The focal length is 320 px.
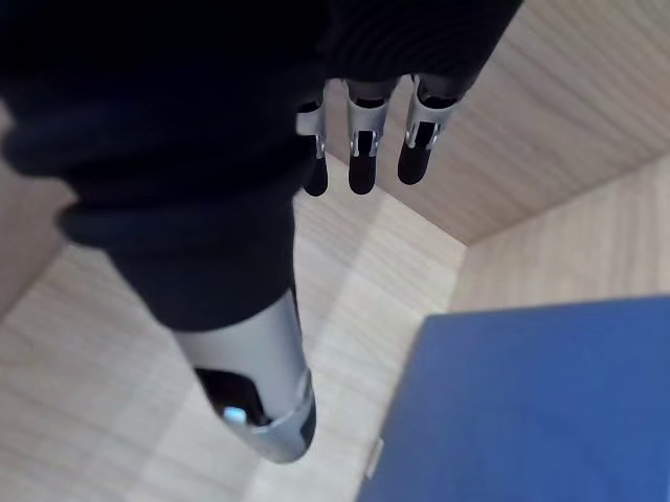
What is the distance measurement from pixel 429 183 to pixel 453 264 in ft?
0.393

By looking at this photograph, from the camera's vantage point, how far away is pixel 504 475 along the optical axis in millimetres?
195

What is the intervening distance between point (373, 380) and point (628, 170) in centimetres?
31.4

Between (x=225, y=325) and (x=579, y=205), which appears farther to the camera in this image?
(x=579, y=205)

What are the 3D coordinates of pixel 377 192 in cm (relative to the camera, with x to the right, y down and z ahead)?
(7.3, -9.7, 44.3)

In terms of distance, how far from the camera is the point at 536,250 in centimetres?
33.1

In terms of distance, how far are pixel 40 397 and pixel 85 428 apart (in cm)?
4.7

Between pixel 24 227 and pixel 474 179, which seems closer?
pixel 24 227

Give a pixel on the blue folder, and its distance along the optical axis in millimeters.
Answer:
(523, 408), 212 millimeters

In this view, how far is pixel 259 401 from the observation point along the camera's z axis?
0.214 ft

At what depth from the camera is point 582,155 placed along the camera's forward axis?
29.4 centimetres

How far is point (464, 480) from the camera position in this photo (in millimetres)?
218

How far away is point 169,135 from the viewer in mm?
44

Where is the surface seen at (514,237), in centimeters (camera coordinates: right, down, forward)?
(22.3, -2.9, 37.4)

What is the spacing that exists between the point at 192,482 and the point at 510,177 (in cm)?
43.9

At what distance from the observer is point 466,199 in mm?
393

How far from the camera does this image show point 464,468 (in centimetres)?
22.3

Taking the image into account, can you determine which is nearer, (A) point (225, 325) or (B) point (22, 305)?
(A) point (225, 325)
